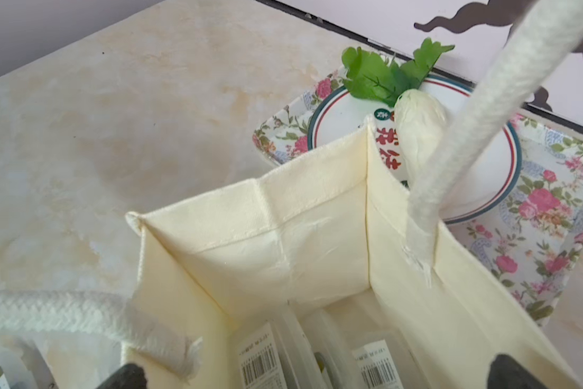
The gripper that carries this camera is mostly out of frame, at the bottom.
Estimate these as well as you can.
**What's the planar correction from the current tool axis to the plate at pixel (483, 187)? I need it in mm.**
right: 142 / down: 55

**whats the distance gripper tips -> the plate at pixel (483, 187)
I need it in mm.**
260

